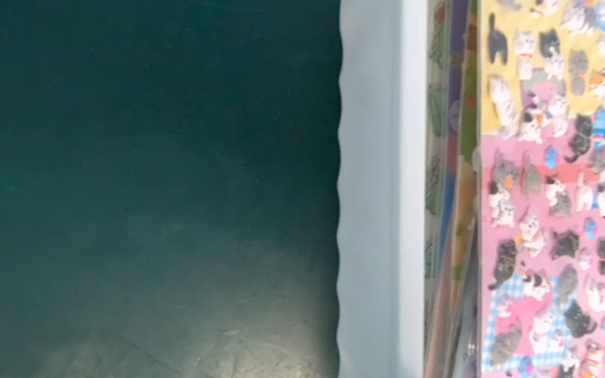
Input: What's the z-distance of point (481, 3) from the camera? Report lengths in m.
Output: It's 0.107 metres away.
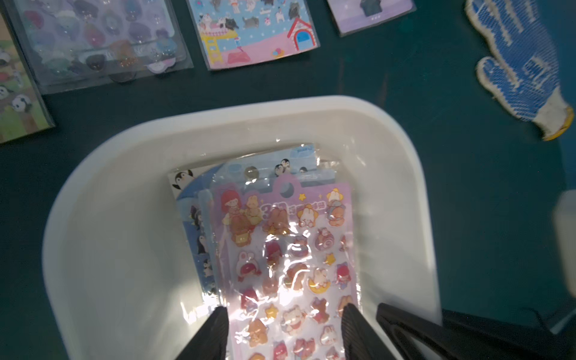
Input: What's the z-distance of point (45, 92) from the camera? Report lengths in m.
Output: It's 0.131 metres away.
